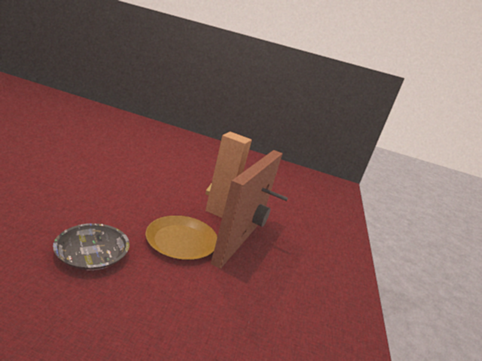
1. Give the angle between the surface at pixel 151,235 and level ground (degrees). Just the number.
33
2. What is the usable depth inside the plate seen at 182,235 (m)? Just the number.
0.011
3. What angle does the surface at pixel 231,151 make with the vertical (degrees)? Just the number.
0
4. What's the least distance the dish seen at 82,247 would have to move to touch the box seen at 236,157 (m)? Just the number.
0.211
